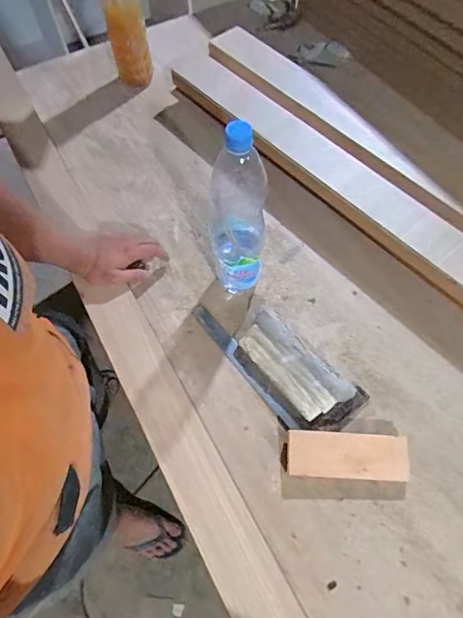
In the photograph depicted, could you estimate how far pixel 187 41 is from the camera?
115.0cm

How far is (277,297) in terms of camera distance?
765 millimetres

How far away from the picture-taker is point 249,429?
2.148 ft

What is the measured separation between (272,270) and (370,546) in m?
0.473

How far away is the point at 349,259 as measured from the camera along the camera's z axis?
0.844 m

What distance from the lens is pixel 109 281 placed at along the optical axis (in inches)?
27.82

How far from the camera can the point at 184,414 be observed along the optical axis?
2.045ft

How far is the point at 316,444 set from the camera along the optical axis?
61.8 cm

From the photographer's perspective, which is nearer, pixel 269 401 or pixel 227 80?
pixel 269 401

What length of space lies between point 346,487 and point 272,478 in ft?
0.345

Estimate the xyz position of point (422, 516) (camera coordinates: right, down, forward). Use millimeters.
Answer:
(268, 292, 587)

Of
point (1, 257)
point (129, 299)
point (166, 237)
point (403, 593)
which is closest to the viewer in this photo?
point (1, 257)

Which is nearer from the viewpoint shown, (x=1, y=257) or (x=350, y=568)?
(x=1, y=257)

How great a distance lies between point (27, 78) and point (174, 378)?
0.880 meters

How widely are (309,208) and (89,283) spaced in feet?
1.520

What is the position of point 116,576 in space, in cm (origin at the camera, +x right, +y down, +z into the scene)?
(-33.4, 77.9, 123.2)

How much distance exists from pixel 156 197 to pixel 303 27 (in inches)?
27.71

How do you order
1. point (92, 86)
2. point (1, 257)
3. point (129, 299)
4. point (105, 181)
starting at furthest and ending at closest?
1. point (92, 86)
2. point (105, 181)
3. point (129, 299)
4. point (1, 257)

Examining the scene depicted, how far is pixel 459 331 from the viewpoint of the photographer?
2.334 feet

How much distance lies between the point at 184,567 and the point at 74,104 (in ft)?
4.391

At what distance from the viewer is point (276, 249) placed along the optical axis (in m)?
0.807

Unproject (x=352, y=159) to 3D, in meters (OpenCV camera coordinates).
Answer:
(0.240, -0.295, 0.829)

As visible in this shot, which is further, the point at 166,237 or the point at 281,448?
the point at 166,237
